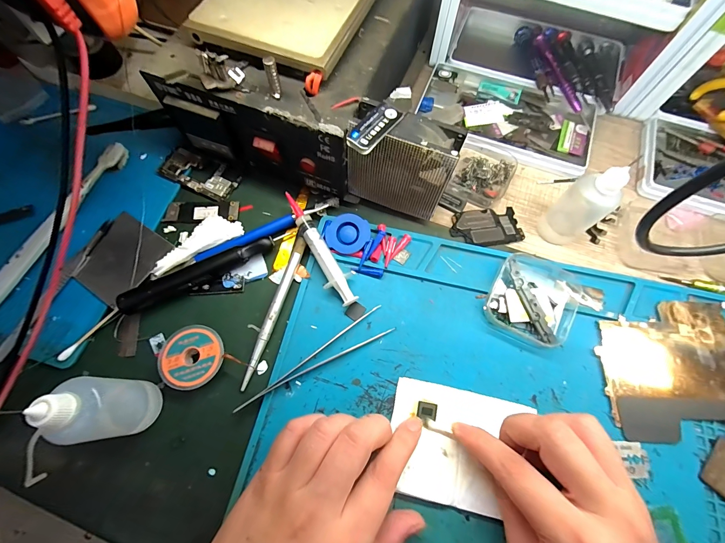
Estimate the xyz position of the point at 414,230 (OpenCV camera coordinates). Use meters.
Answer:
(0.047, -0.038, 0.288)

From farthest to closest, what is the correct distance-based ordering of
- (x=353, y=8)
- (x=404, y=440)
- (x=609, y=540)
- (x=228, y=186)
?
(x=228, y=186)
(x=353, y=8)
(x=404, y=440)
(x=609, y=540)

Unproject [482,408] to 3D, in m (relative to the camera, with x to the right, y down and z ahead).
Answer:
(0.086, 0.098, 0.225)

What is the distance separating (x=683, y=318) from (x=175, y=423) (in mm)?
399

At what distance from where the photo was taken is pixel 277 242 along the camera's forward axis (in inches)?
10.93

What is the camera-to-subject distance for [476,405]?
0.745 ft

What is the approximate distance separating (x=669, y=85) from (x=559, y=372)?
29.2cm

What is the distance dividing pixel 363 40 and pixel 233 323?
251 millimetres

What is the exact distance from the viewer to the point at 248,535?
0.568 ft

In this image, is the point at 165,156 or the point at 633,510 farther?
the point at 165,156

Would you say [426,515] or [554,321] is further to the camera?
[554,321]

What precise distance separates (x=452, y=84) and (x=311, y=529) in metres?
0.413

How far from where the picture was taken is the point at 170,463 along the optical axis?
0.221 meters

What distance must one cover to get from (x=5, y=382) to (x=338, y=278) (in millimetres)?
242

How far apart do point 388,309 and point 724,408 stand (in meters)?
0.254

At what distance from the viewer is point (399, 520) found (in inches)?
7.46

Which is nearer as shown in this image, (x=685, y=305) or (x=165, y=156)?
(x=685, y=305)

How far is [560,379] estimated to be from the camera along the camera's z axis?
0.790 feet

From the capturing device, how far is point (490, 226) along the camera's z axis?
28.6 centimetres

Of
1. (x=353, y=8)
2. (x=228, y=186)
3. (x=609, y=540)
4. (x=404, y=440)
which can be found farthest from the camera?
(x=228, y=186)

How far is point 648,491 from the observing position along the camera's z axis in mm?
214

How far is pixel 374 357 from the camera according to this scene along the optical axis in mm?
245

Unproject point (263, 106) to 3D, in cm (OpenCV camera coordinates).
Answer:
(-7.0, -11.7, 22.4)
